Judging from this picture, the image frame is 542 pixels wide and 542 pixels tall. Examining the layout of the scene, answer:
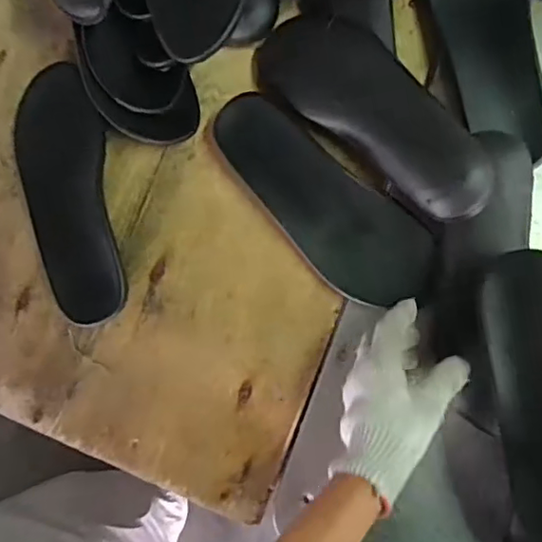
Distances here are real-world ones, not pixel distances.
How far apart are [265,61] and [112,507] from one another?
97.8 centimetres

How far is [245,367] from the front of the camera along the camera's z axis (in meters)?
0.571

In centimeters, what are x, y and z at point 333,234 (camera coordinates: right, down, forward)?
(6.1, -3.4, 54.1)

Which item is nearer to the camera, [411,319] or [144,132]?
[411,319]

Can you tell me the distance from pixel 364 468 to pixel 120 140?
1.339 feet

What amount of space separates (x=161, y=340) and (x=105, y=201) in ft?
0.498

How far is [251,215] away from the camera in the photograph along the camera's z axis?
57.6 centimetres

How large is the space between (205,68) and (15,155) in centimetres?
22.2

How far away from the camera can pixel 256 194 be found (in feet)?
1.842

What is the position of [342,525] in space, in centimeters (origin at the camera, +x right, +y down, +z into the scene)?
(5.2, 18.1, 41.0)

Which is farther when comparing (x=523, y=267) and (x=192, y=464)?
(x=192, y=464)

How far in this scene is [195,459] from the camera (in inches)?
22.68

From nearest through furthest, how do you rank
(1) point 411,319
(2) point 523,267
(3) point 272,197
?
(2) point 523,267, (1) point 411,319, (3) point 272,197

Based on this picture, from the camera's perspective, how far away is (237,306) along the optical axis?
1.890 feet

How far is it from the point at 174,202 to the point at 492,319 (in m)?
0.334

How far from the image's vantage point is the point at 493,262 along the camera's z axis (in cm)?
44.8

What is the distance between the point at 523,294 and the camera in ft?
1.435

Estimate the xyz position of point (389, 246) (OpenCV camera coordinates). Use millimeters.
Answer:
(113, -23, 534)

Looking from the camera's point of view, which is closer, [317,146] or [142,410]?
[317,146]

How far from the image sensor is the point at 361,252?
539mm

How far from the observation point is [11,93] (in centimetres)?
64.1

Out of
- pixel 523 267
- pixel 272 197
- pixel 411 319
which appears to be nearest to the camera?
pixel 523 267

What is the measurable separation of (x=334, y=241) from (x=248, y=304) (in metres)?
0.108
